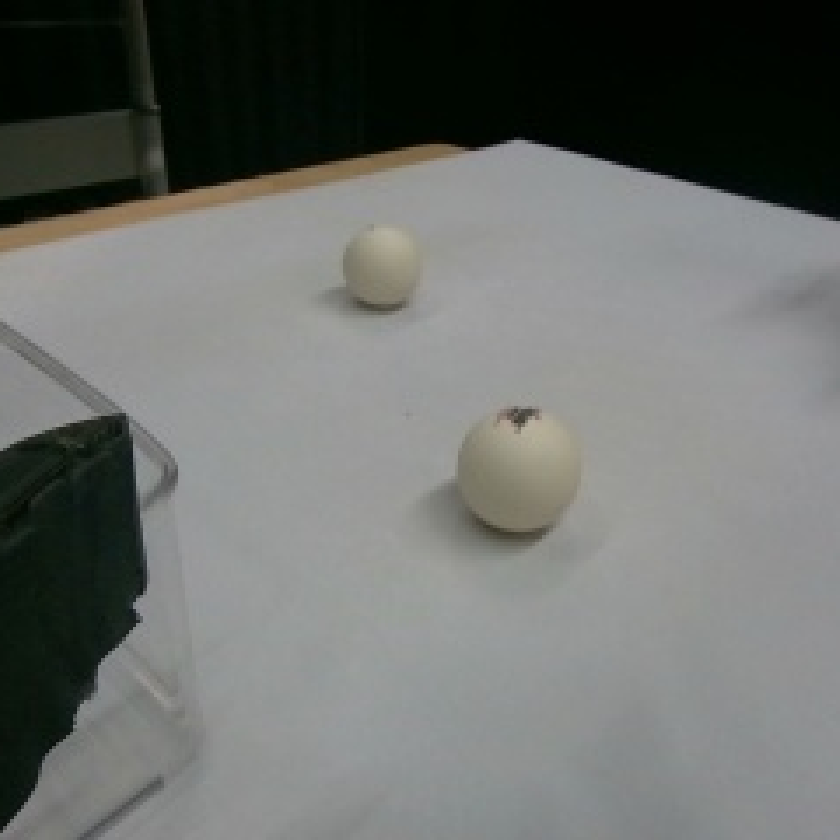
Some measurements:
The distance between the lens and the white ping-pong ball at (519, 470) is 231 millimetres.
To fit around the white ping-pong ball at (519, 470), the fingers should spread 37 millimetres.
